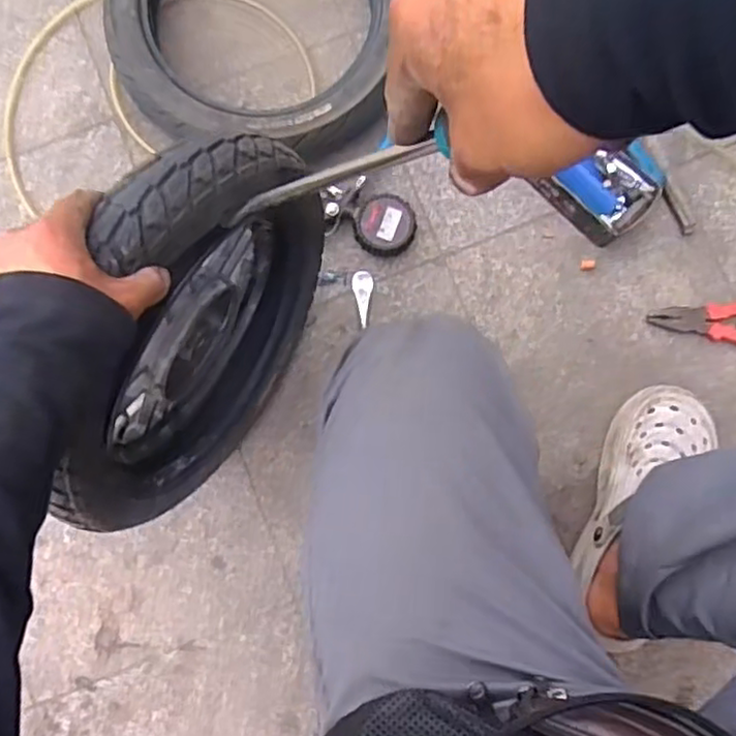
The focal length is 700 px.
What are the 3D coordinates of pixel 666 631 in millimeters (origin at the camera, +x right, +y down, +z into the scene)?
(271, 239, 637)

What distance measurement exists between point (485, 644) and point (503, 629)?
0.016m

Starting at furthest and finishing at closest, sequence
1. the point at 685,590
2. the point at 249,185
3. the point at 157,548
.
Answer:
1. the point at 157,548
2. the point at 685,590
3. the point at 249,185

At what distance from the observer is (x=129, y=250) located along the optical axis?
18.08 inches

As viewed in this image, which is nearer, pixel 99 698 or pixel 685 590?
pixel 685 590

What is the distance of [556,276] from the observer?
818 mm

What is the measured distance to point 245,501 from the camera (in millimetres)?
786

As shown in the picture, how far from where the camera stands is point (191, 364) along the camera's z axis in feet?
2.157

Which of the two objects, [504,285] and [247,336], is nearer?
[247,336]

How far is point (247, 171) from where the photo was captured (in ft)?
1.705

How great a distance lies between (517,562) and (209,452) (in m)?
0.348

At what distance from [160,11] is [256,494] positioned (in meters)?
0.584

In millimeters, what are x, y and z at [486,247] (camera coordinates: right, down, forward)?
(139, -142, 825)

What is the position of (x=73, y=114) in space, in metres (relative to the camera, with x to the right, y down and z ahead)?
(-0.353, -0.304, 0.840)

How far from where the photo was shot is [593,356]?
31.96 inches

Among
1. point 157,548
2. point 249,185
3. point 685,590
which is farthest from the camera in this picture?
point 157,548

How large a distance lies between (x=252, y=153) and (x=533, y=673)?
0.412m

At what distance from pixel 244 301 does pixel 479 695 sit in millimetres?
453

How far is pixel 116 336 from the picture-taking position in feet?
1.430

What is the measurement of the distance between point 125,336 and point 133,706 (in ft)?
1.668

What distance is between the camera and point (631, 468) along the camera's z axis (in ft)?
2.378

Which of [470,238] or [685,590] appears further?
[470,238]

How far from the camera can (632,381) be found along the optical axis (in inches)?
31.76
